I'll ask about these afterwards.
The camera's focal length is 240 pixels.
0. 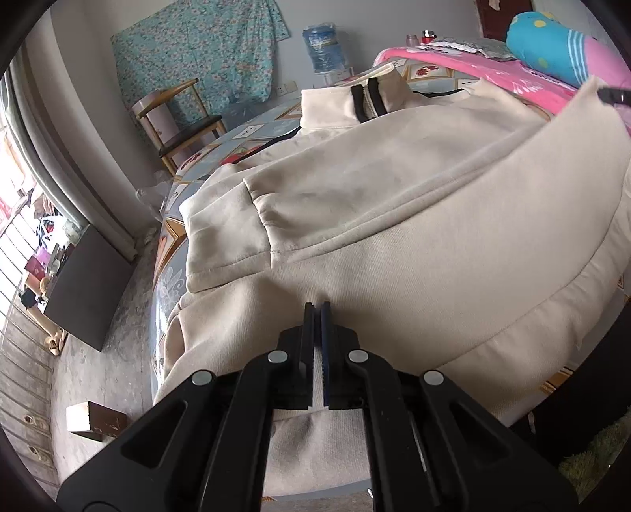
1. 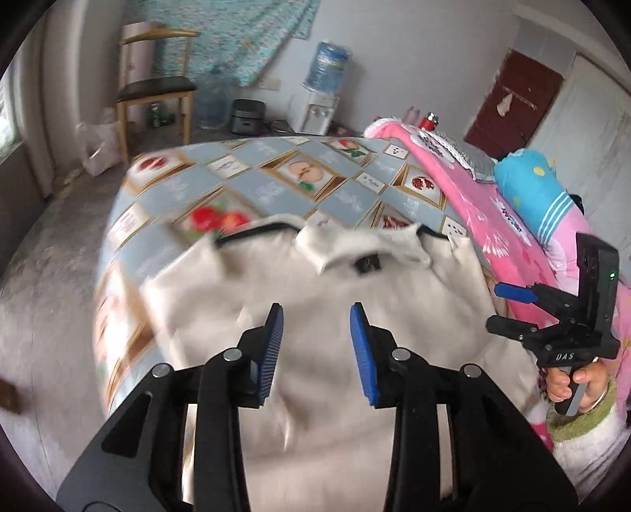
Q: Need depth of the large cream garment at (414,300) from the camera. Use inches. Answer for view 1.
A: 11.7
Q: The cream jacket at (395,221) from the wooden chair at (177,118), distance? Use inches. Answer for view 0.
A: 76.1
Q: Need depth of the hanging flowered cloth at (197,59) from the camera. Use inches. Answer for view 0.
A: 46.4
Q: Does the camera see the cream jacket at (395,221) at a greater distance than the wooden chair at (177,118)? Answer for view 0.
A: Nope.
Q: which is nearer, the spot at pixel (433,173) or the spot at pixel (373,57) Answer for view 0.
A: spot at pixel (433,173)
